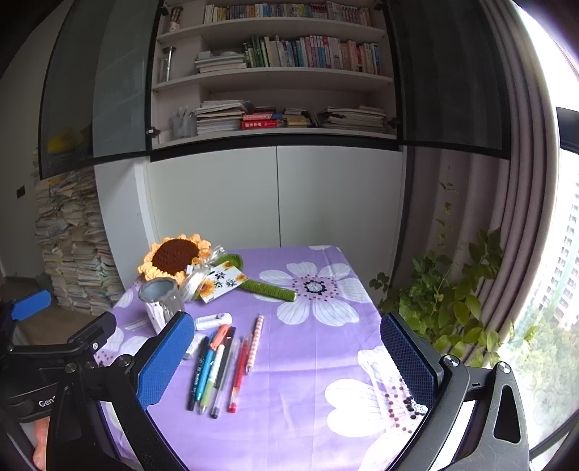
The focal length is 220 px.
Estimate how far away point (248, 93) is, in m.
0.912
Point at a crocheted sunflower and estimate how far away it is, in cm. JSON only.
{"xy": [169, 257], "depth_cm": 49.1}
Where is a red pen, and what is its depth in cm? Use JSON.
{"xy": [242, 358], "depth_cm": 30.8}
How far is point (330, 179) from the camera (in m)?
0.813
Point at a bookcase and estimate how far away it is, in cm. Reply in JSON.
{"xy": [314, 89], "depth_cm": 92.4}
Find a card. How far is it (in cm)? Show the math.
Position in the image: (224, 277)
Edges: (199, 291), (239, 269)
Apparent size = √((239 - 199)² + (291 - 269)²) = 46 px
Physical size ≈ 10.2 cm
Depth = focal length × physical size / apparent size = 220 × 10.2 / 46 = 48.8 cm
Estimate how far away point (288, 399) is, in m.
0.248
